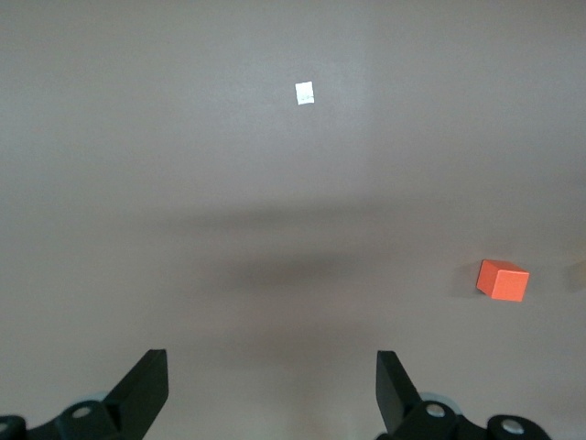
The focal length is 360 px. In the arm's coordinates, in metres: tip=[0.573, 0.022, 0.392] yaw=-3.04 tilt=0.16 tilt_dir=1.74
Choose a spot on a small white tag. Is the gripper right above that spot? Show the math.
Small white tag: at (305, 93)
Where the gripper would land: (286, 200)
Error right in the image: about 0.030 m
Error up in the image: about 0.156 m
Image right, in the arm's axes = (cos(yaw), sin(yaw)) = (cos(-3.04), sin(-3.04)) = (-0.995, -0.101)
Image up, in the arm's axes = (-sin(yaw), cos(yaw)) = (0.101, -0.995)
Move = error right * image right + error up * image up = 0.030 * (-0.995, -0.101) + 0.156 * (0.101, -0.995) = (-0.014, -0.158) m
New position = tip + move = (0.573, 0.022) + (-0.014, -0.158) = (0.559, -0.136) m
Length of the move = sqrt((-0.014)^2 + (-0.158)^2) = 0.159 m
Lined up (within 0.02 m)? 0.159 >= 0.02, so no
